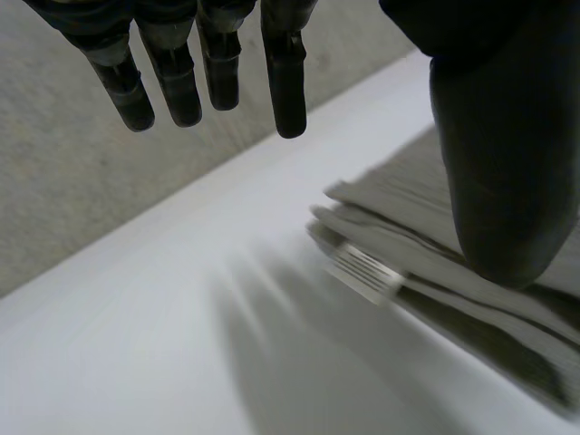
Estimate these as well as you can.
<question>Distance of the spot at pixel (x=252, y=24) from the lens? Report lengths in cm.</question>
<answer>58.8 centimetres</answer>
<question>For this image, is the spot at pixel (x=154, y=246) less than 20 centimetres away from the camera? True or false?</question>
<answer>False</answer>
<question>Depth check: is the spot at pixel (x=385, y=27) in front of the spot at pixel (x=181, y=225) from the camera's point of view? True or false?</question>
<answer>False</answer>
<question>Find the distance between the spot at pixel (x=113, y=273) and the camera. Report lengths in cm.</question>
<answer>48.3 centimetres</answer>
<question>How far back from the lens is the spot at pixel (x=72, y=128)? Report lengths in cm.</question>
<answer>53.0 centimetres</answer>
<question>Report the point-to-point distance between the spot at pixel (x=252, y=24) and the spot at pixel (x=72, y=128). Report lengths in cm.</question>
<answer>32.8 centimetres</answer>
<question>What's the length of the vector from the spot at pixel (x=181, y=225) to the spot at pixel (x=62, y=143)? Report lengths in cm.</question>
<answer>22.1 centimetres</answer>
